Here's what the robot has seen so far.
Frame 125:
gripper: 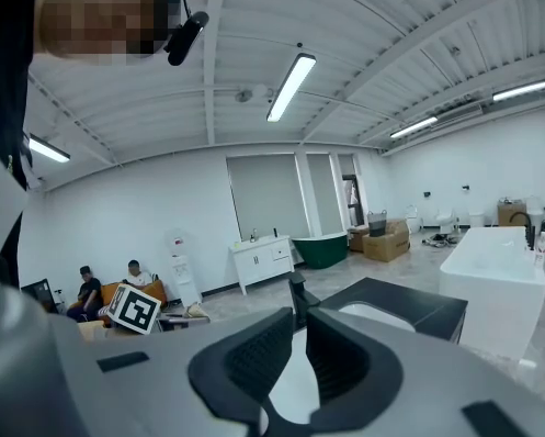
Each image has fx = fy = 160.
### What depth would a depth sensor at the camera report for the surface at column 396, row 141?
~3.76 metres

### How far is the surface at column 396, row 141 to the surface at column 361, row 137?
~1.32 metres

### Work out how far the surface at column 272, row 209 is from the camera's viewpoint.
~3.43 metres

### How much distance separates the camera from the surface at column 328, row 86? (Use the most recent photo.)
~1.98 metres

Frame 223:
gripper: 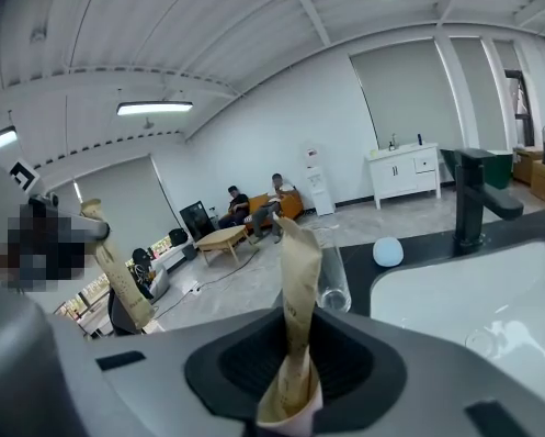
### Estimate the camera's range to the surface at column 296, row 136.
~2.78 metres

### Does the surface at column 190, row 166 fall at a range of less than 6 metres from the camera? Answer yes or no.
yes

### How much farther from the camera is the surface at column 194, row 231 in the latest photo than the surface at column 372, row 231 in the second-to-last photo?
0.95 metres

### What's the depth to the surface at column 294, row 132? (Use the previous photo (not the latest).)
~3.34 metres

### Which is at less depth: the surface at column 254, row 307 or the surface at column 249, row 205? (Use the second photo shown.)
the surface at column 254, row 307

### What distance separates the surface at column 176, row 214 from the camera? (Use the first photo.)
~2.81 metres

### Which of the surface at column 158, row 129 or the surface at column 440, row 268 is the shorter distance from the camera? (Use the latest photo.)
the surface at column 440, row 268

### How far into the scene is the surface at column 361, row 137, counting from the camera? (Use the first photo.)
~3.63 metres

